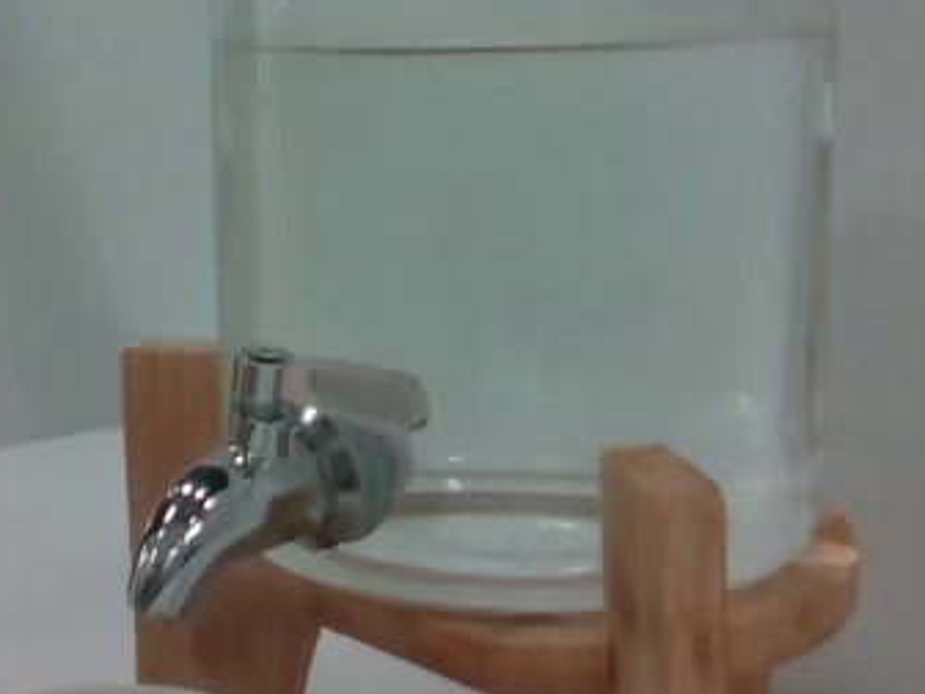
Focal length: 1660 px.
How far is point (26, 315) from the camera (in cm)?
102.3
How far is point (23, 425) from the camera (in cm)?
104.2
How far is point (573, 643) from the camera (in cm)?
37.1
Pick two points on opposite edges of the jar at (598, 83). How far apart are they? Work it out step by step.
Physical size ≈ 14.5 cm
Opposite edges: (216, 83), (830, 83)
Size in pixels = 830 - 216 = 614 px
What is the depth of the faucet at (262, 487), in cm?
40.1
